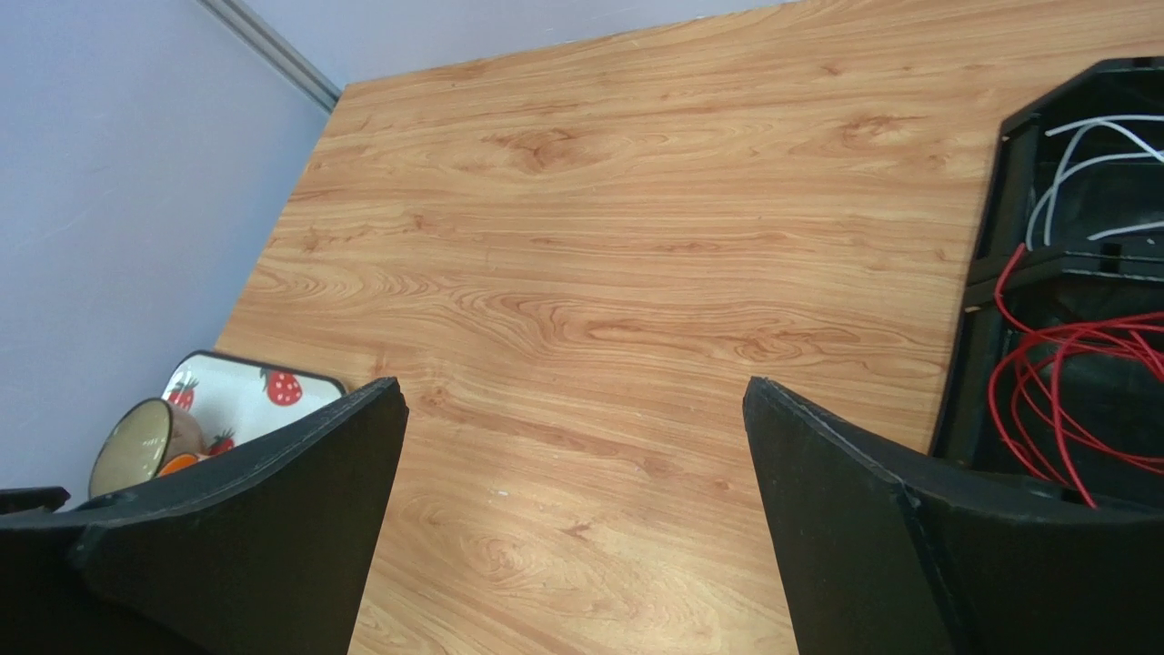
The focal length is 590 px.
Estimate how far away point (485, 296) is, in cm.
56.9
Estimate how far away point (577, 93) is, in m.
0.627
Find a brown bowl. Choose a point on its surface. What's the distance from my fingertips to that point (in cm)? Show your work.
Where the fingertips would meet: pixel (571, 393), depth ≈ 14.9 cm
Brown bowl: pixel (155, 435), depth ≈ 62.1 cm
Forward = object depth - fingertip depth = 62.1 - 14.9 = 47.2 cm
Right of the fingertips ≈ -44.7 cm
Down from the fingertips ≈ 10.0 cm
Total distance = √(forward² + right² + down²) = √(47.2² + (-44.7)² + 10.0²) = 65.8 cm
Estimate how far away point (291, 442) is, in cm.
10.0
